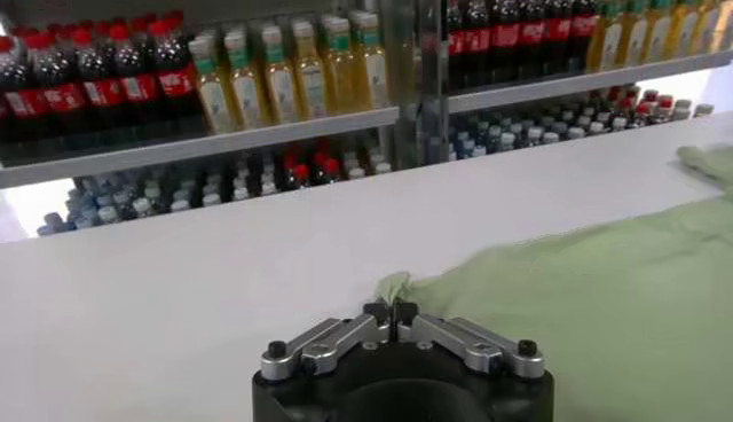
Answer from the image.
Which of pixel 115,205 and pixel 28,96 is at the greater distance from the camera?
pixel 115,205
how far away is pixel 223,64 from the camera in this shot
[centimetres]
82.0
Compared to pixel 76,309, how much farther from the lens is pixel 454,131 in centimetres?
88.9
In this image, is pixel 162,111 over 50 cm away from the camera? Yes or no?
yes
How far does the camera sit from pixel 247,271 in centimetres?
27.6
